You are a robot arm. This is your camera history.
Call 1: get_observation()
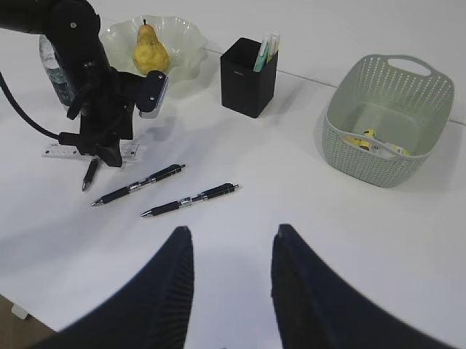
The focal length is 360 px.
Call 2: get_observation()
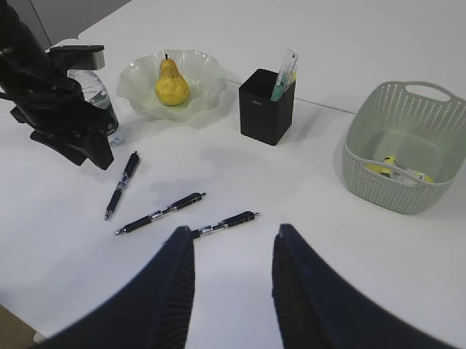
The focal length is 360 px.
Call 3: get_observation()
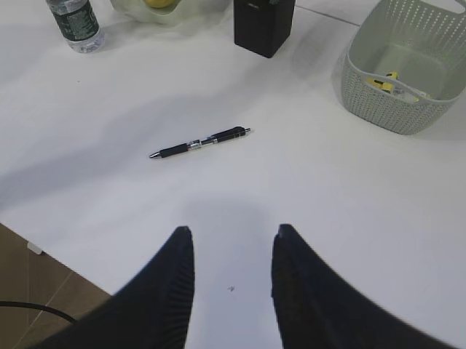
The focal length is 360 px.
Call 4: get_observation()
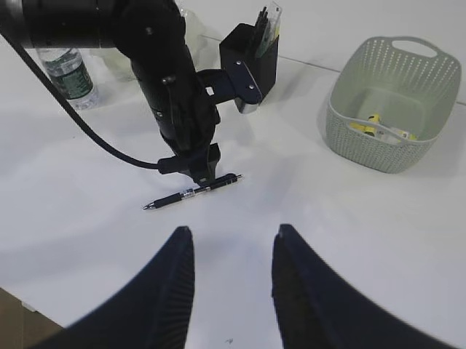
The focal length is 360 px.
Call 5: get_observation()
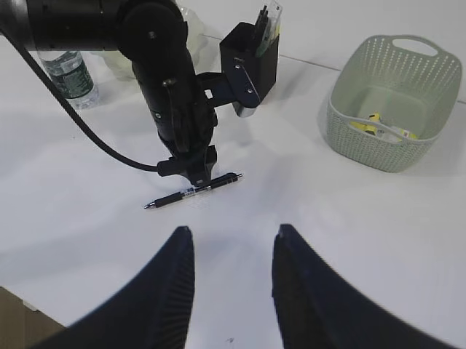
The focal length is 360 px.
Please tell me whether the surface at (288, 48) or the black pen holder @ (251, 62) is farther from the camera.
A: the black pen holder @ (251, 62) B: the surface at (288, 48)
B
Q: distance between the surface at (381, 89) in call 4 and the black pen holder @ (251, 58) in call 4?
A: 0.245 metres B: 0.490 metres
A
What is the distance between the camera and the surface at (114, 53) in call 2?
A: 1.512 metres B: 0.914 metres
B
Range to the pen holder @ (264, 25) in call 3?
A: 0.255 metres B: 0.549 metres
B
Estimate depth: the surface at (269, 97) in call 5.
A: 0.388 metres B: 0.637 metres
B
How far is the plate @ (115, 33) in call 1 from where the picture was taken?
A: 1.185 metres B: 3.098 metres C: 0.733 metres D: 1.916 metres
C
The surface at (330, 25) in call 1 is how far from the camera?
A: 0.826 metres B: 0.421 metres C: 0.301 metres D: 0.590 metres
A
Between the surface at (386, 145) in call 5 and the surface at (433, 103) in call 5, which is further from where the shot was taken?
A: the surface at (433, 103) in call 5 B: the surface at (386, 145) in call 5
A
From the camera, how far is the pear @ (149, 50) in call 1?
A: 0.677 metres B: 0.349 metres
A
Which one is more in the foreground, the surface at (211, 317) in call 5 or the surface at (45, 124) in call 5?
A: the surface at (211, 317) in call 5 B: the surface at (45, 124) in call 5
A
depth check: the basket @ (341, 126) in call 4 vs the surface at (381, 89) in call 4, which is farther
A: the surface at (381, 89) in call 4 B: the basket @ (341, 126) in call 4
A
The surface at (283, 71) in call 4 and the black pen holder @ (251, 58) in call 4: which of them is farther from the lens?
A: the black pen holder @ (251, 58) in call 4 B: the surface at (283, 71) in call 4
B
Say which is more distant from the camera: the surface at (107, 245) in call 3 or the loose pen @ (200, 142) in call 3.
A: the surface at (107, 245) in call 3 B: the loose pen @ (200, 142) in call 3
B
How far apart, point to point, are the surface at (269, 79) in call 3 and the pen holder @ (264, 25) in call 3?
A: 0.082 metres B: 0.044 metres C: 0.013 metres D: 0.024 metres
A
